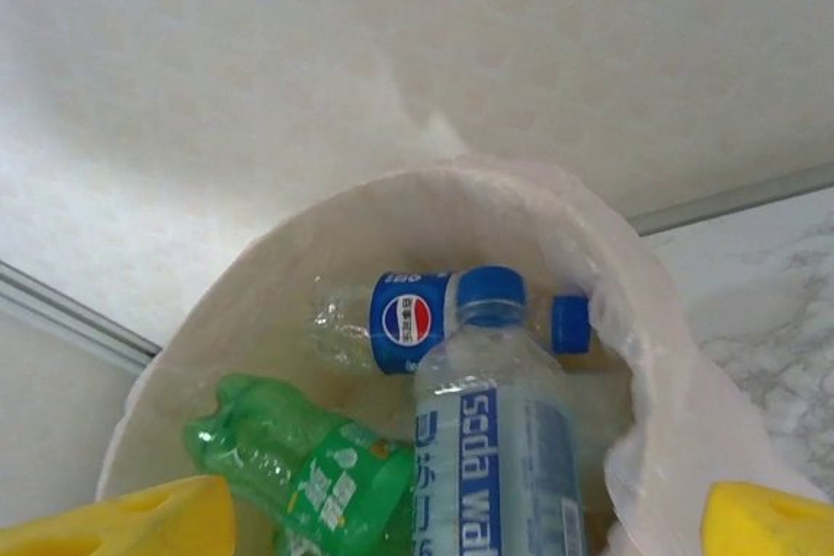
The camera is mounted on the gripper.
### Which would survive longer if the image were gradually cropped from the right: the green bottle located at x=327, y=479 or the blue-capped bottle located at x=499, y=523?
the green bottle

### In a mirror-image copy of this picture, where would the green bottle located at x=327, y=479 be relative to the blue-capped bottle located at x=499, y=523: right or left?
right

